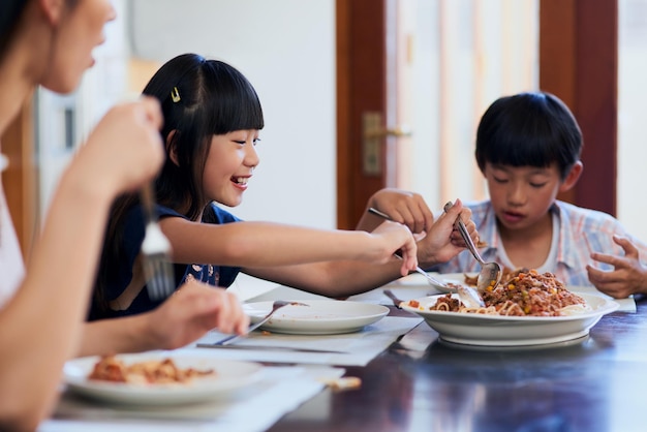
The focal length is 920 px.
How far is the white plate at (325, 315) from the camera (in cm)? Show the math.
Opposite edges: (245, 313), (388, 313)
Physical size: about 22.4 cm
Apparent size = 388 - 245 = 143 px
Depth = focal length * physical size / apparent size = 920 * 22.4 / 143 = 144.1 cm
